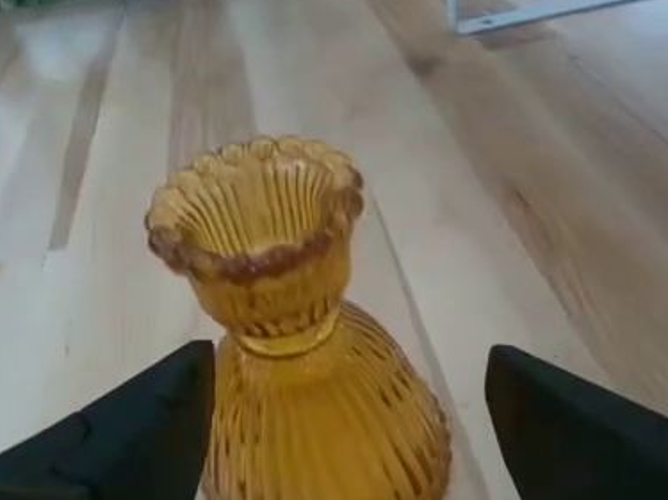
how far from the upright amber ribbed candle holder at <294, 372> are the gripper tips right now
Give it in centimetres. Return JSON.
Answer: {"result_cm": 1.9}
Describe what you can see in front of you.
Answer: A piece of ribbed amber glassware with a scalloped rim stands on a light wooden surface, between two dark gripper fingers. Part of a pale frame shows at the top right, and there is a bit of something green in the top left corner.
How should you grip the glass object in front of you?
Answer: Gently, around its narrow neck
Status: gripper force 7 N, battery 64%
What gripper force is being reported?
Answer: 7 N
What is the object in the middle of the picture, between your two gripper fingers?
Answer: A ribbed amber glass candle holder or vase
